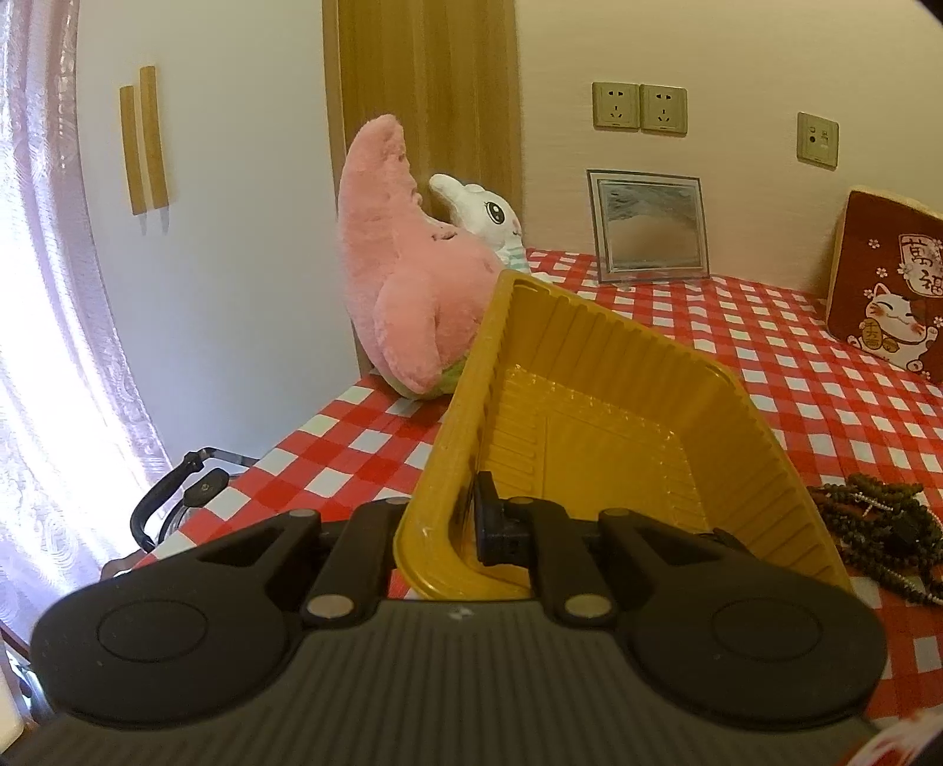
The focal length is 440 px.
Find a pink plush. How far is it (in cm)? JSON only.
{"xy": [401, 266], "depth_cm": 32.8}
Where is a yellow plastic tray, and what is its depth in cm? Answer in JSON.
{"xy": [619, 366], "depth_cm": 31.2}
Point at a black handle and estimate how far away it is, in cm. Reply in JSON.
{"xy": [149, 505], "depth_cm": 38.2}
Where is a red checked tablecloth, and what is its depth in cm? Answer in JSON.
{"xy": [796, 377], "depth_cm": 39.0}
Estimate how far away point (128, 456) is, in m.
0.91
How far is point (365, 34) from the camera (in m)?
0.32
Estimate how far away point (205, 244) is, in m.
0.50
